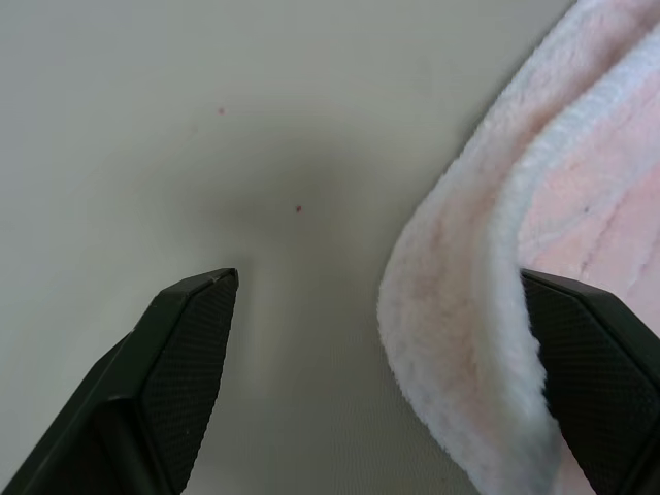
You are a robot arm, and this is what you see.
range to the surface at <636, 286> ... 108 mm
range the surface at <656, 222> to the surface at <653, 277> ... 16 mm
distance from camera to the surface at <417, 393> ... 98 mm
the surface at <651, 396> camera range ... 57 mm
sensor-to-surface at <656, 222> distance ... 111 mm
